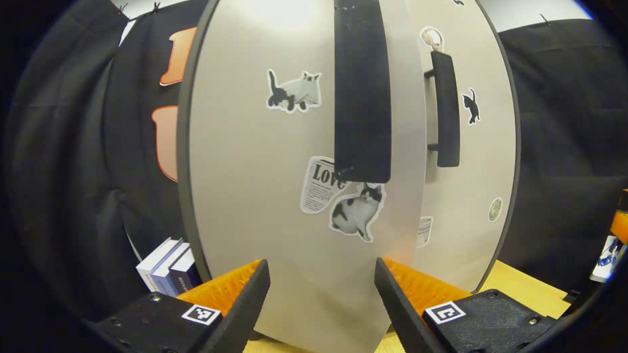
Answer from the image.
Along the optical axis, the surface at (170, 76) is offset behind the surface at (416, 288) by 50.4 cm.
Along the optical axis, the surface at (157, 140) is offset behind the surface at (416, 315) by 57.9 cm.
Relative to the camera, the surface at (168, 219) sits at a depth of 71.6 cm.
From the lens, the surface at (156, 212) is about 70.5 cm away.
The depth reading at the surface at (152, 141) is 64.7 cm.
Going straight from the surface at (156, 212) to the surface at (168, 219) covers 6.7 cm.
